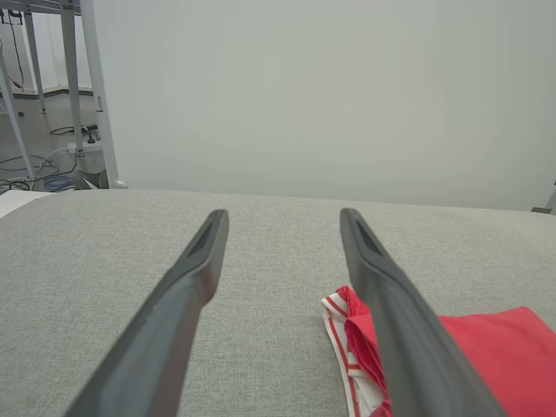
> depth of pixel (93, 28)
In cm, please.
56.2 cm
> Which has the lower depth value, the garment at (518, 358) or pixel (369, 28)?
the garment at (518, 358)
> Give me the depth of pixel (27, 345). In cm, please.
22.2 cm
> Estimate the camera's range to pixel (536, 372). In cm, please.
21.9 cm
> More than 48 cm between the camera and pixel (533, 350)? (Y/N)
N
